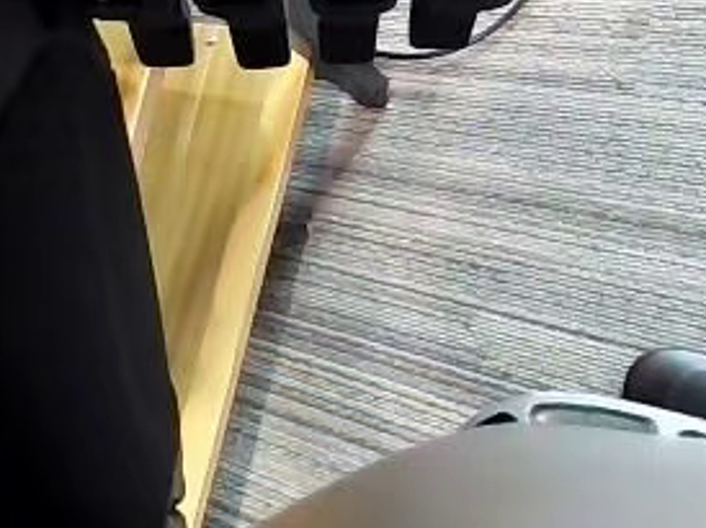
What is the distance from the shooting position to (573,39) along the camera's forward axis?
0.58m

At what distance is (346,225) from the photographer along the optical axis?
0.63m

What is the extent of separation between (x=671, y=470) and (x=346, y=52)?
0.209 feet

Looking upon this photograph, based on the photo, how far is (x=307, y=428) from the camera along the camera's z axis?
2.062 ft

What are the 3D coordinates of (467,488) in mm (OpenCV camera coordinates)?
(11, 23, 85)

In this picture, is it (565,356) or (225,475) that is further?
(225,475)

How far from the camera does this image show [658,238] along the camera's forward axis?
1.816 feet

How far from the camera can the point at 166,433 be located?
68 millimetres

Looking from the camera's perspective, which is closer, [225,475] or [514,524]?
[514,524]

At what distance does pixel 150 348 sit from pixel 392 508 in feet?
0.11

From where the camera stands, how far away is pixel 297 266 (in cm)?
64.1

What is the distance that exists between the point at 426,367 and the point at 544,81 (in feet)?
0.75

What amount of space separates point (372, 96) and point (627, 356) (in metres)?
0.26

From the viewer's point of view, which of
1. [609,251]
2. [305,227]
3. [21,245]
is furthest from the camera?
[305,227]

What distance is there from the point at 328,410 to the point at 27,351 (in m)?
0.58

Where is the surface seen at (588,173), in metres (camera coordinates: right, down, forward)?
(0.165, -0.066, 0.570)

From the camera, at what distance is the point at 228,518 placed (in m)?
0.65

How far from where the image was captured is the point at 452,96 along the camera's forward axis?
1.992 feet

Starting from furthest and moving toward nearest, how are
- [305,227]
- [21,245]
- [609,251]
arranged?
[305,227] → [609,251] → [21,245]

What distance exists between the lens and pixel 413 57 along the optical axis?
0.62 m

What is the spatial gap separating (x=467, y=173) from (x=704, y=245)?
0.535 ft

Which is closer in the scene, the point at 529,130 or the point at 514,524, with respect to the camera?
the point at 514,524

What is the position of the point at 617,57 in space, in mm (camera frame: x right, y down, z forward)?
(187, -149, 568)
